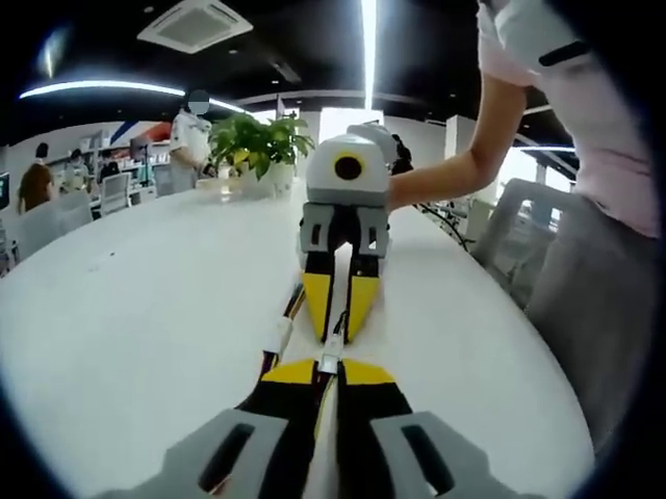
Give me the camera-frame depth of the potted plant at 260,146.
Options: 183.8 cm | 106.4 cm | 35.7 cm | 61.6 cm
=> 61.6 cm
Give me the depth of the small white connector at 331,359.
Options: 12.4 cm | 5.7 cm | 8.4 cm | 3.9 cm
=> 12.4 cm
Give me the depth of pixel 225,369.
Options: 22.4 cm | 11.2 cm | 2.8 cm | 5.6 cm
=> 11.2 cm
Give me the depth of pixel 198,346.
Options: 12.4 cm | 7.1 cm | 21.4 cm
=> 12.4 cm
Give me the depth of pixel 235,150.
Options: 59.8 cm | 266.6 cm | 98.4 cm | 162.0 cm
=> 59.8 cm
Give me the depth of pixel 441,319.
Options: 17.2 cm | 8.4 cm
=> 17.2 cm
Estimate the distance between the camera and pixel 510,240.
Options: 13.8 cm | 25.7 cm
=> 25.7 cm
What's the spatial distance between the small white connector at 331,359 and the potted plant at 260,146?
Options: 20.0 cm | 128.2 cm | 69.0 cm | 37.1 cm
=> 69.0 cm
